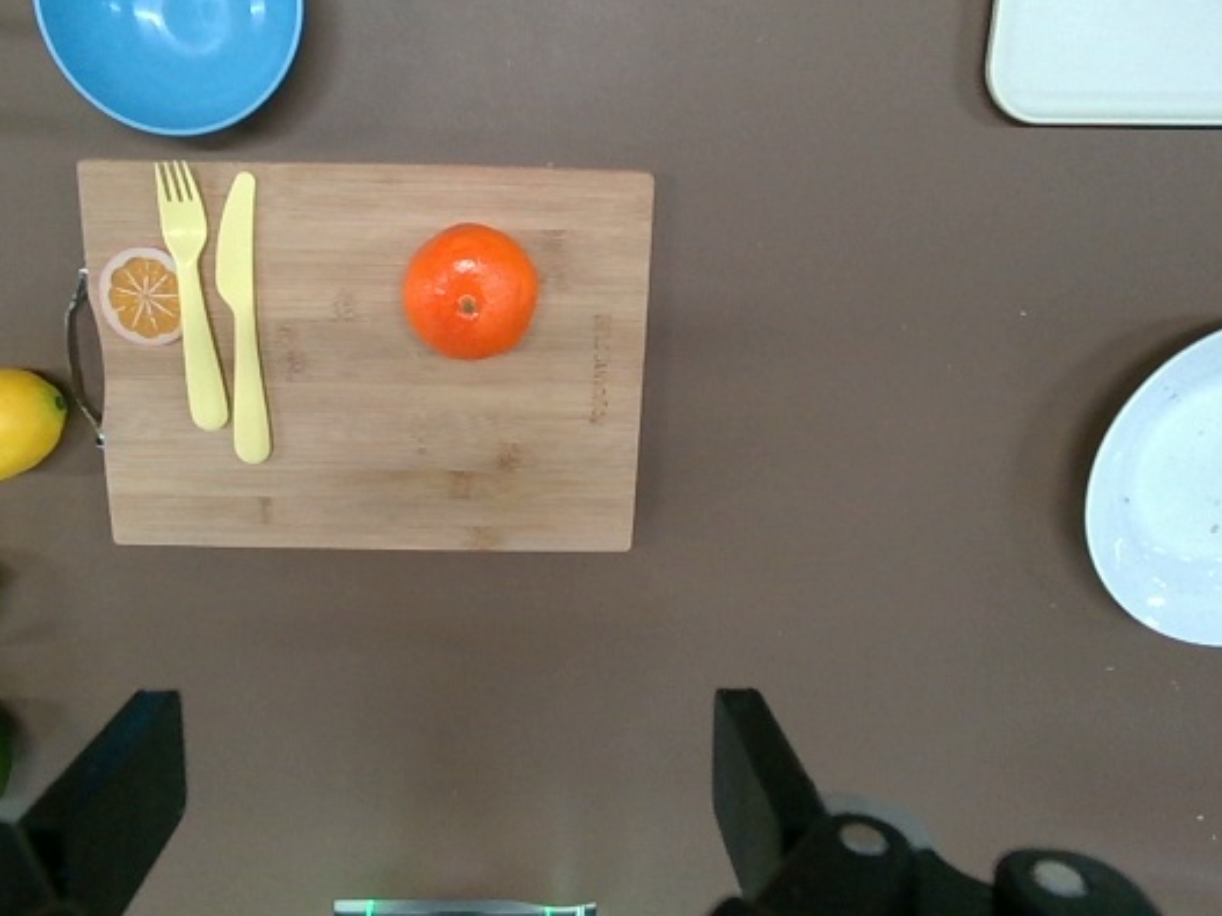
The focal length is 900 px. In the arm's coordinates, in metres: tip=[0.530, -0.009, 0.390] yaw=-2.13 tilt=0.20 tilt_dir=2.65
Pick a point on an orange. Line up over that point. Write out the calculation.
Orange: at (469, 293)
Going straight down, the gripper lands at: (480, 312)
Gap right in the image ≈ -0.006 m
Gap up in the image ≈ 0.011 m
Image right, in the arm's axes = (cos(yaw), sin(yaw)) = (cos(-2.13), sin(-2.13)) = (-0.531, -0.848)
Image up, in the arm's axes = (-sin(yaw), cos(yaw)) = (0.848, -0.531)
Move = gap right × image right + gap up × image up = -0.006 × (-0.531, -0.848) + 0.011 × (0.848, -0.531) = (0.013, -0.001) m
Goal = tip + move = (0.530, -0.009) + (0.013, -0.001) = (0.543, -0.010) m
Distance to move = √(0.013² + (-0.001)²) = 0.013 m
Lined up to begin with (within 0.02 m)? 0.013 < 0.02, so yes
